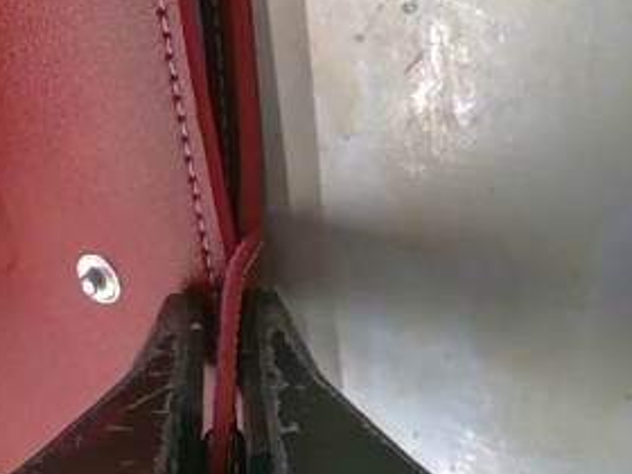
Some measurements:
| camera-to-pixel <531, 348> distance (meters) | 0.131 |
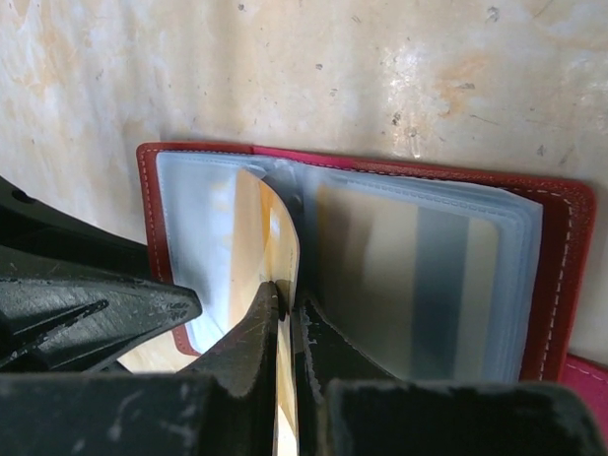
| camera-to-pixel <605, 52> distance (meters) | 0.079 |
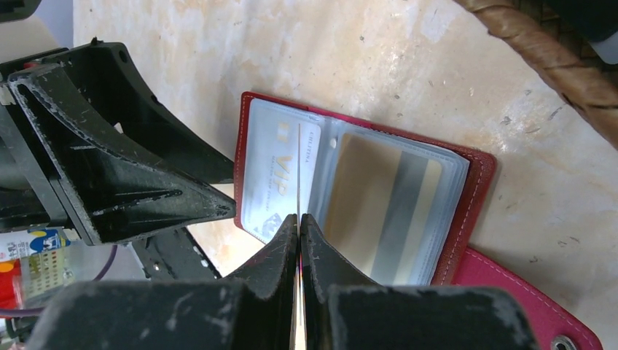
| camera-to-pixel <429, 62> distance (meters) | 0.138 |
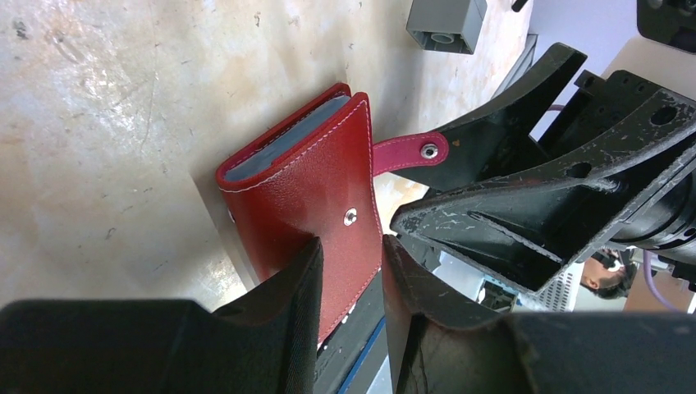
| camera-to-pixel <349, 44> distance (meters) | 0.157 |
